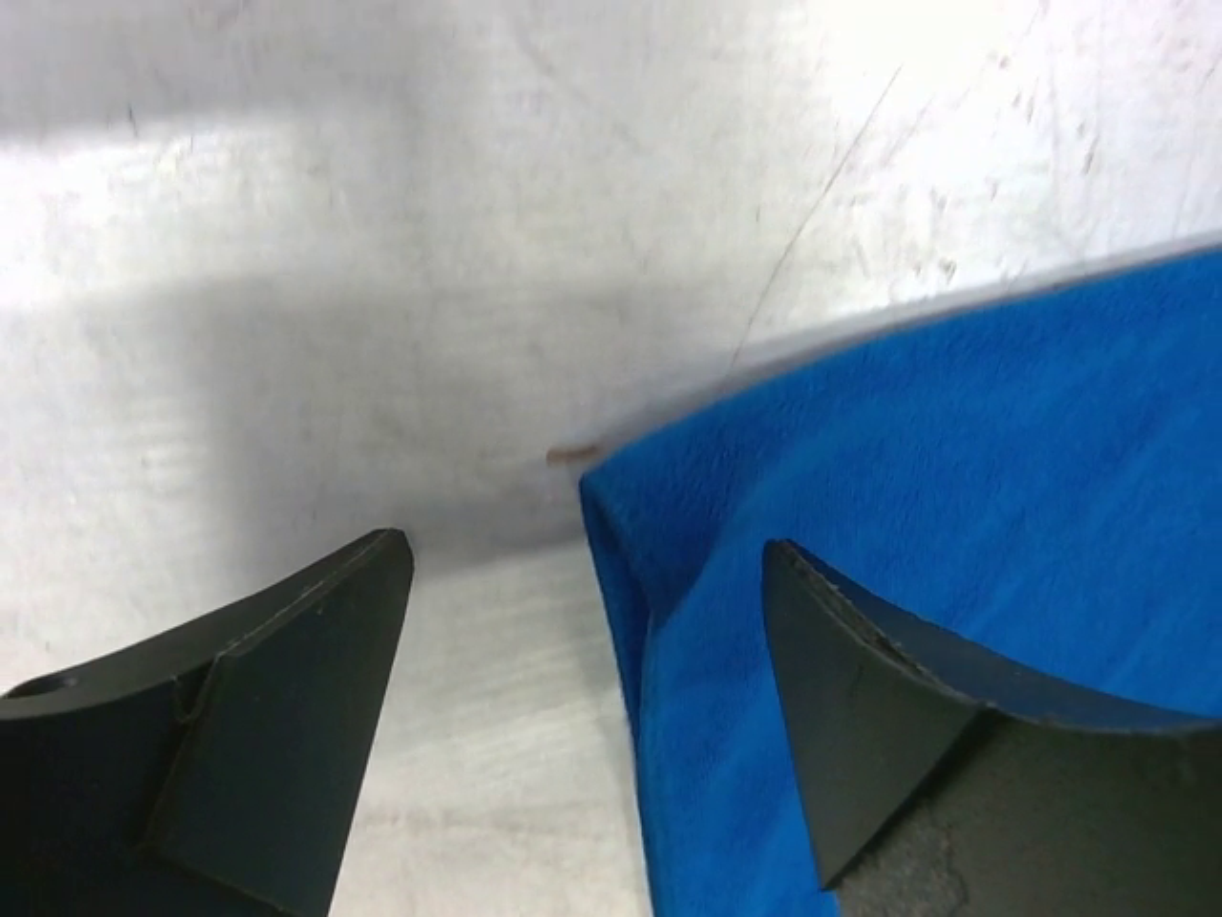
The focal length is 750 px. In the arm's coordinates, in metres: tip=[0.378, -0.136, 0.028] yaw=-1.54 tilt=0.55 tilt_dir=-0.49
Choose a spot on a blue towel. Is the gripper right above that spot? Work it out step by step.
Blue towel: at (1003, 467)
Spot straight below the gripper: (565, 520)
Gap right in the image ≈ 0.111 m
Gap up in the image ≈ 0.002 m
Image right, in the arm's axes = (cos(yaw), sin(yaw)) = (cos(-1.54), sin(-1.54)) = (0.031, -1.000)
Image up, in the arm's axes = (-sin(yaw), cos(yaw)) = (1.000, 0.031)
Move = gap right · image right + gap up · image up = 0.111 · (0.031, -1.000) + 0.002 · (1.000, 0.031) = (0.005, -0.111) m
Target = tip + move = (0.378, -0.136) + (0.005, -0.111) = (0.383, -0.247) m
Distance to move = √(0.005² + (-0.111)²) = 0.111 m
Lined up (within 0.02 m)? 0.111 ≥ 0.02, so no
